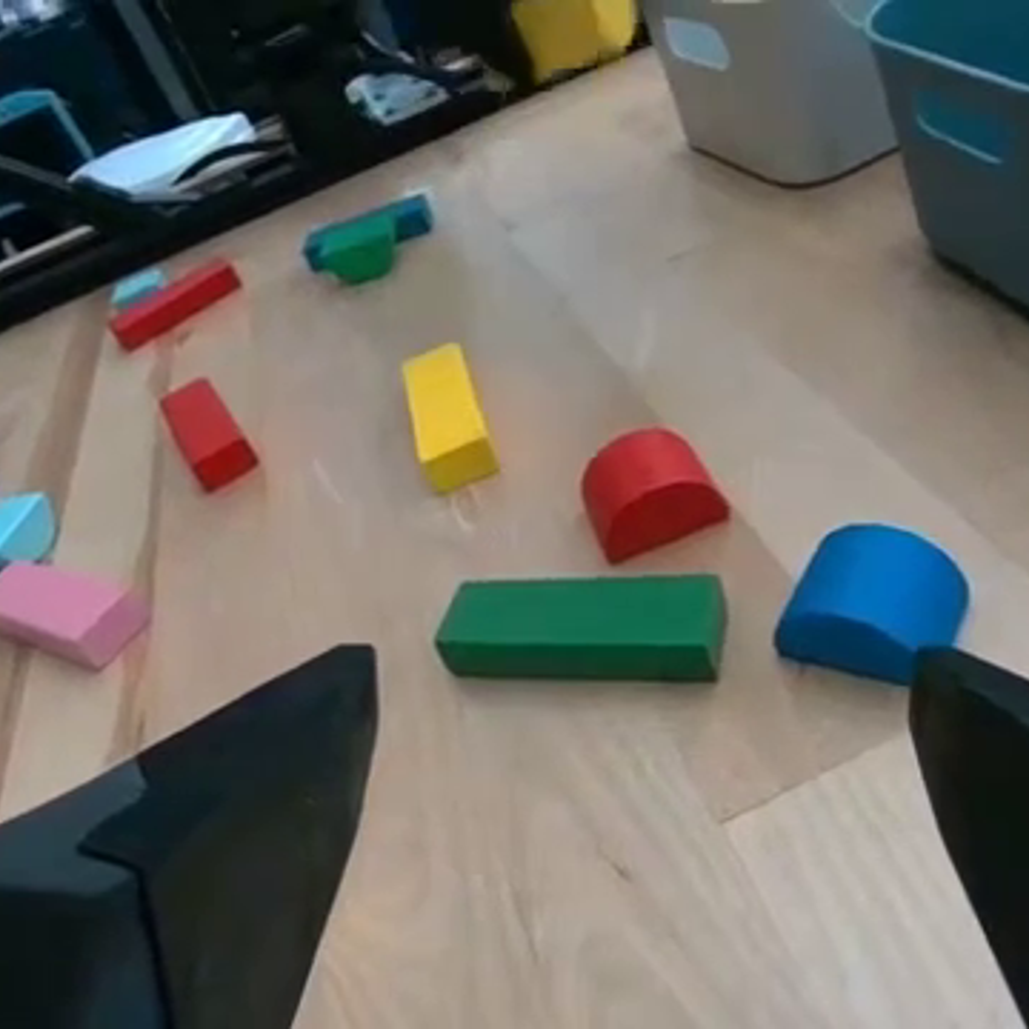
If you tore the picture into two strips with a vertical tear separating the green bar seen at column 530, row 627 from the blue half-round block seen at column 878, row 601, which strip would the blue half-round block seen at column 878, row 601 be on, the right or left strip?
Right
Which is nearer the right edge of the frame, the blue half-round block seen at column 878, row 601 or the green bar?
The blue half-round block
